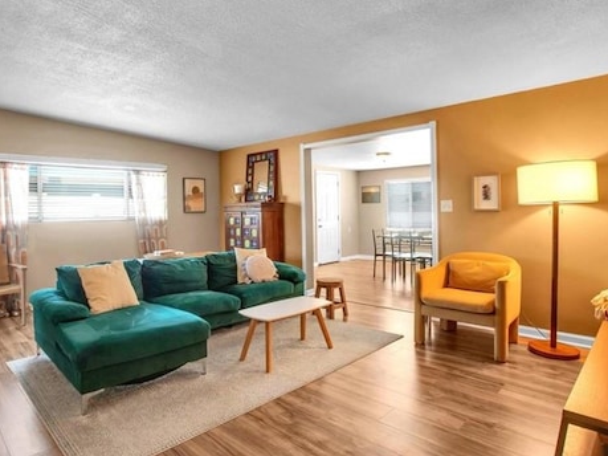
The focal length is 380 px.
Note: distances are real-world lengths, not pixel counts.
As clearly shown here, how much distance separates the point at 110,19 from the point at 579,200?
3.75 metres

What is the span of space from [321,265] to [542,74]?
231 inches

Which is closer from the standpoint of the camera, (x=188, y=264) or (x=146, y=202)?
(x=188, y=264)

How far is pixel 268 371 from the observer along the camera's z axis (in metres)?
2.96

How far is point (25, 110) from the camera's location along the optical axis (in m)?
4.53

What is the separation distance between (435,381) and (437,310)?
0.79 metres

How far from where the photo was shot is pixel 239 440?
212 centimetres

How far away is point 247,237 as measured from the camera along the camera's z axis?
584 centimetres

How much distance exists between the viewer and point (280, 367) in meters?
3.06

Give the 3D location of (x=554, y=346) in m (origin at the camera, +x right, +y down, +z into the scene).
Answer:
(2.07, 0.98, 3.46)

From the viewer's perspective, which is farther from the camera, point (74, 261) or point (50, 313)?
point (74, 261)

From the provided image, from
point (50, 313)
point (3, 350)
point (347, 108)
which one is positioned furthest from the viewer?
point (347, 108)

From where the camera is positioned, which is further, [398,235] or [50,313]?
[398,235]

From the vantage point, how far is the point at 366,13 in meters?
2.43

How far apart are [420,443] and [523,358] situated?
1.67 meters

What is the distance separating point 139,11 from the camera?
7.78ft

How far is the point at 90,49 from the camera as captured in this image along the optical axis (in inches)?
115

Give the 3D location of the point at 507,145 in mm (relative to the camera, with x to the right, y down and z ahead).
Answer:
(1972, -817, 3909)

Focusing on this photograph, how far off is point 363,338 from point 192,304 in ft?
5.41

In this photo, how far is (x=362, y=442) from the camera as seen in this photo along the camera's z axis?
2.15 m

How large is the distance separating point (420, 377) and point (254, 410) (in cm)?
127

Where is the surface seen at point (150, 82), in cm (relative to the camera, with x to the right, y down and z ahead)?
(-154, -145, 364)

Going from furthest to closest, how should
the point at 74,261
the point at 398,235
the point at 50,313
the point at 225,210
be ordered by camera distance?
the point at 398,235 > the point at 225,210 > the point at 74,261 > the point at 50,313
